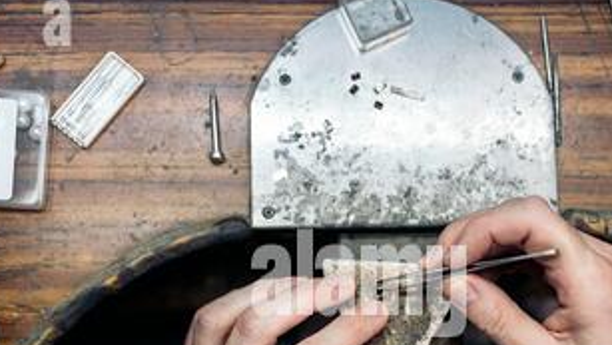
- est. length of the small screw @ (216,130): 0.05 m
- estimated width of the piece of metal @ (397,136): 0.20 m
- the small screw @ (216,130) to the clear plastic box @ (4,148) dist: 0.14 m
